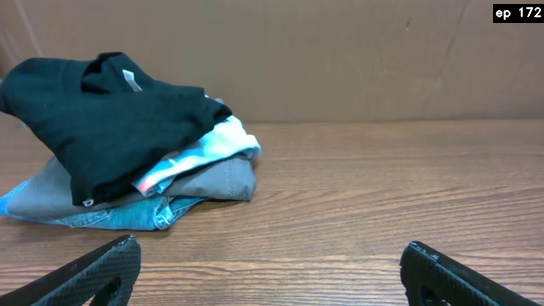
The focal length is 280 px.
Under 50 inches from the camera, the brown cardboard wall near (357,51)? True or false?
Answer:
True.
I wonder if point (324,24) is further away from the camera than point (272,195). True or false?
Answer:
True.
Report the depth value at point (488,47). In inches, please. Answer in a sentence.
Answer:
The photo places point (488,47) at a depth of 21.6 inches.
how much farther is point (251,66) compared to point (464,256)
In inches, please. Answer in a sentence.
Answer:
The front-to-back separation from point (464,256) back to point (251,66) is 10.0 inches.
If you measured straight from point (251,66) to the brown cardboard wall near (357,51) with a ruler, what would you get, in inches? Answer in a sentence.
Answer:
Between point (251,66) and the brown cardboard wall near (357,51), the distance is 8.4 inches.
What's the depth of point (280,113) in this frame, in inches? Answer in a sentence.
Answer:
Point (280,113) is at a depth of 24.3 inches.
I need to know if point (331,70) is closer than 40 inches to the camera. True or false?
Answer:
True.
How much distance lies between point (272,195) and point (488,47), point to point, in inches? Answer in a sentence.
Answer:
The 3D distance between point (272,195) and point (488,47) comes to 21.1 inches.
